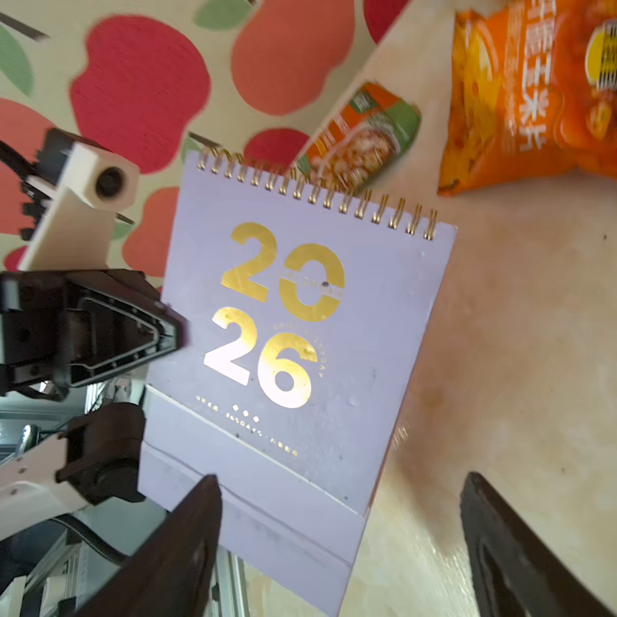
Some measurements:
sideways offset of the orange snack packet at (x=552, y=91) from fingertips: right: 12.9 centimeters
TCP lateral offset to the green packet at (x=362, y=140): right: 2.4 centimeters
Vertical direction from the gripper axis to the green packet at (x=362, y=140) in wrist view: up
forward distance from the fingertips along the gripper's pointing direction to the orange snack packet at (x=552, y=91): 18.0 centimeters
gripper move toward the lilac calendar at (x=323, y=320): left: 0.7 centimeters, up: 1.0 centimeters and forward: 7.4 centimeters
Wrist-cam up/down from the gripper's centerline toward the orange snack packet at (x=552, y=91): up
the green packet at (x=362, y=140) forward separation from fingertips along the gripper's pointing direction: 34.9 centimeters
